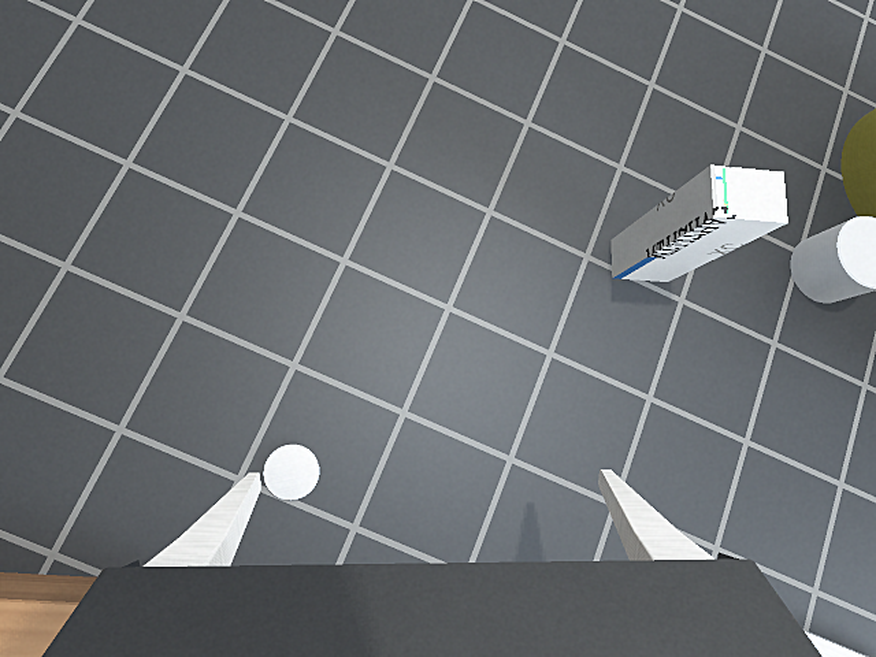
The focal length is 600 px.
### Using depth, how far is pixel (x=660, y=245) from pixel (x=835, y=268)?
8 centimeters

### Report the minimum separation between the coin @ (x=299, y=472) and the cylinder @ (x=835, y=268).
20 centimeters

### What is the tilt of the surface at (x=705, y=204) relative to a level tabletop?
90 degrees

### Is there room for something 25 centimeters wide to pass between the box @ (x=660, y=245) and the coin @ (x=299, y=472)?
no

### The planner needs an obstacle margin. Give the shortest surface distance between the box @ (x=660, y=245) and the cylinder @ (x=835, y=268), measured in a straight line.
5 centimeters

